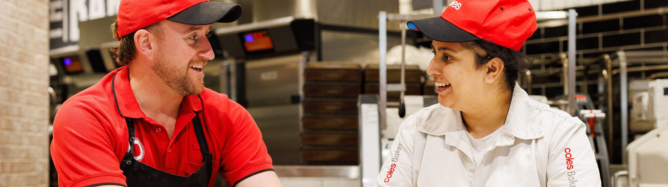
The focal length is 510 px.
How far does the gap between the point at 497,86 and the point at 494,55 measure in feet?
0.38

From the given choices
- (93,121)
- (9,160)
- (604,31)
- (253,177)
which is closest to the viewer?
(93,121)

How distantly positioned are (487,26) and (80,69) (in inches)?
230

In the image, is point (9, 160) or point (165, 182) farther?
point (9, 160)

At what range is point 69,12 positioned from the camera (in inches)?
215

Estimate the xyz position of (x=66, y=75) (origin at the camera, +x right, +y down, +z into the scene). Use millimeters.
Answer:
(-3267, -220, 6276)

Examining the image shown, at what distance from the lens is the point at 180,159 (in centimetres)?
159

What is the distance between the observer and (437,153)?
1579 mm

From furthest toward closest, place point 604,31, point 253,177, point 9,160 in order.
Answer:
point 604,31
point 9,160
point 253,177

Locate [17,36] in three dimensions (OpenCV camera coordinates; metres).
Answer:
(-1.92, -0.34, 3.12)

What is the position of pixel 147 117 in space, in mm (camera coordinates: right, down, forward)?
(-561, 71, 1543)

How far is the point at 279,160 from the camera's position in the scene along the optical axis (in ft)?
17.1

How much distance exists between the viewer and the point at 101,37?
6.09 metres

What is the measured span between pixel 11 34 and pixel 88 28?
10.5 ft

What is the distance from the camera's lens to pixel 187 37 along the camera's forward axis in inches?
62.1

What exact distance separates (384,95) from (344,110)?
1034 millimetres

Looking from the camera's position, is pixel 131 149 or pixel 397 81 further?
pixel 397 81

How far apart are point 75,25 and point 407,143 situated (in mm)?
4842

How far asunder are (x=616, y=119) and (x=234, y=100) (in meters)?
3.68

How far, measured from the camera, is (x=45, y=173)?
3.37 meters

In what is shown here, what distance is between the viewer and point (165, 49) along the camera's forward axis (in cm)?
157

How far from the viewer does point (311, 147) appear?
158 inches
